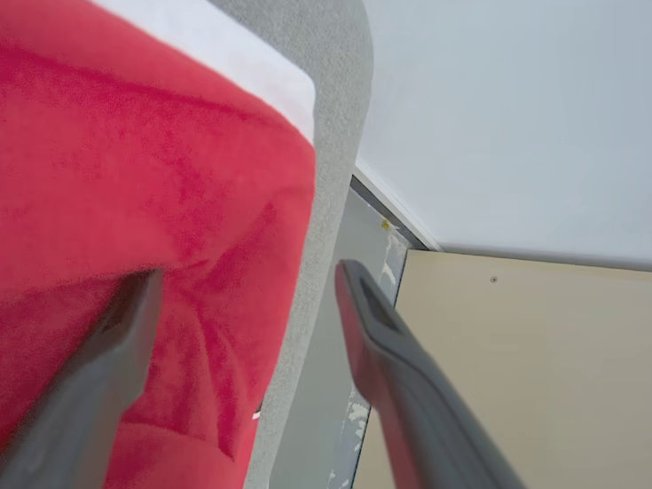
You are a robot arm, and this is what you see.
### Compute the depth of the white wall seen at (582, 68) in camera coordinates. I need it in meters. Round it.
0.49 meters.

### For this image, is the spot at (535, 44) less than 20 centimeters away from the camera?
No.

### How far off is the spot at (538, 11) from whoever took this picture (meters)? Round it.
0.43 meters.

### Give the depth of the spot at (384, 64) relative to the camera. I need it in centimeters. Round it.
53 centimeters.

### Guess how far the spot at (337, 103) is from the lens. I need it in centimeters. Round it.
28 centimeters.

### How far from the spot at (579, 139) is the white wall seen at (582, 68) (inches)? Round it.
5 inches.

